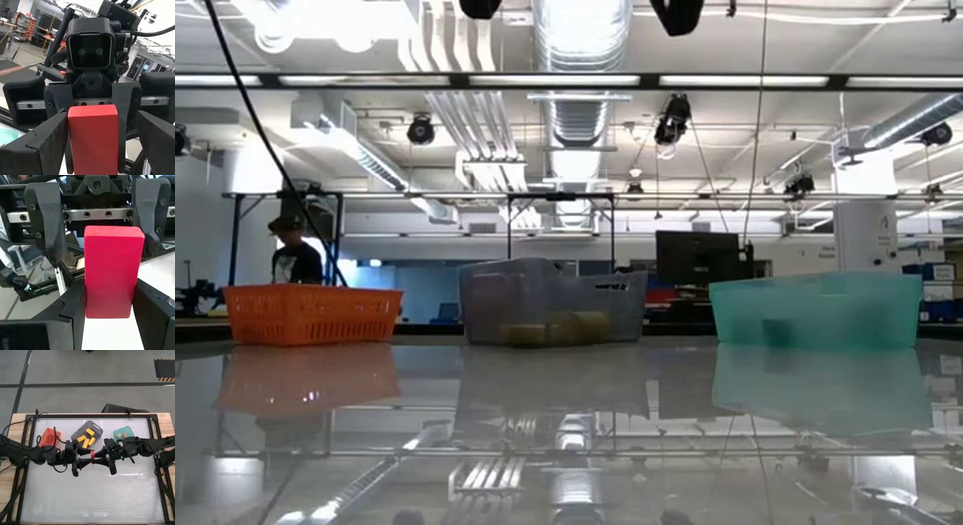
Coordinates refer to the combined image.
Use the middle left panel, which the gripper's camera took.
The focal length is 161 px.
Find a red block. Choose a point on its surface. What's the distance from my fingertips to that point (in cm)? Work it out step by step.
Where the fingertips would meet: at (112, 287), depth ≈ 10.9 cm
Red block: at (112, 268), depth ≈ 8.9 cm
Ahead = object depth − fingertip depth = 8.9 − 10.9 = -2.0 cm
Right of the fingertips ≈ -0.2 cm
Down from the fingertips ≈ -1.4 cm
Distance = √(ahead² + right² + down²) = √((-2.0)² + (-0.2)² + (-1.4)²) = 2.4 cm
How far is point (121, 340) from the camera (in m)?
0.403
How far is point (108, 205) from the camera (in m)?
0.150
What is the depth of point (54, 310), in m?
0.064
